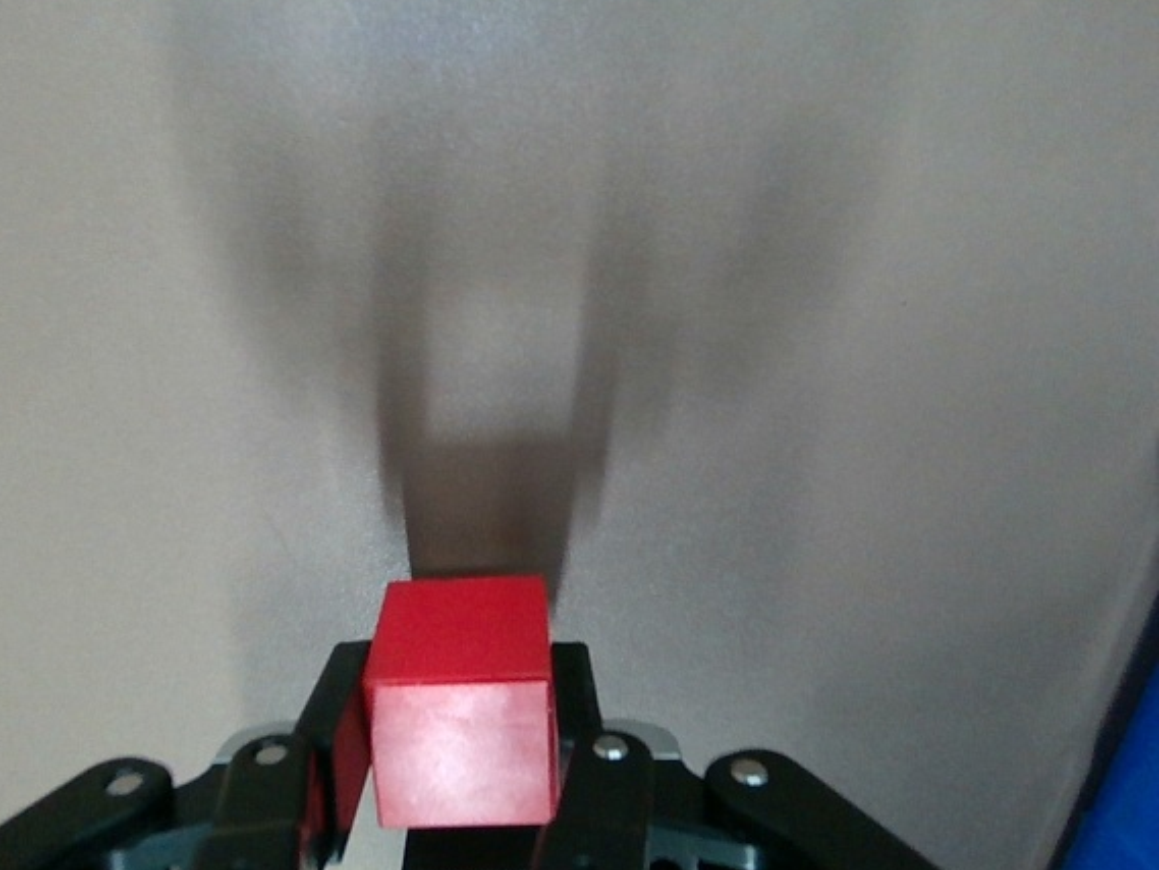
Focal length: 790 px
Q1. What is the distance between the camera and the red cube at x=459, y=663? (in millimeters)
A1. roughly 143 millimeters

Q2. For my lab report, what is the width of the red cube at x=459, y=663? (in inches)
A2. roughly 1.3 inches

